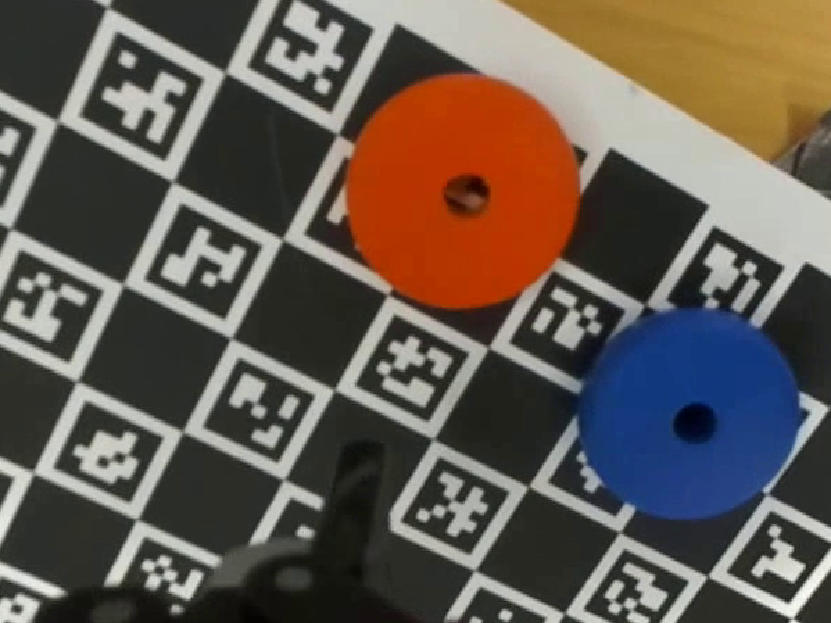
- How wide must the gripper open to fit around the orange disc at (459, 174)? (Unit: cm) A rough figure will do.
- About 4 cm
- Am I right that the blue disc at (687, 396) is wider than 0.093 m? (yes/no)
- No
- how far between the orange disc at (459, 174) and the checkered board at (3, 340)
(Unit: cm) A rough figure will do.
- About 8 cm
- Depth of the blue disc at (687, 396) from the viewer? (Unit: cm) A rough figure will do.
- About 17 cm
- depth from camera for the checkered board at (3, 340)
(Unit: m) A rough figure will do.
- About 0.17 m
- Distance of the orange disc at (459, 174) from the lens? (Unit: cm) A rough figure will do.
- About 16 cm
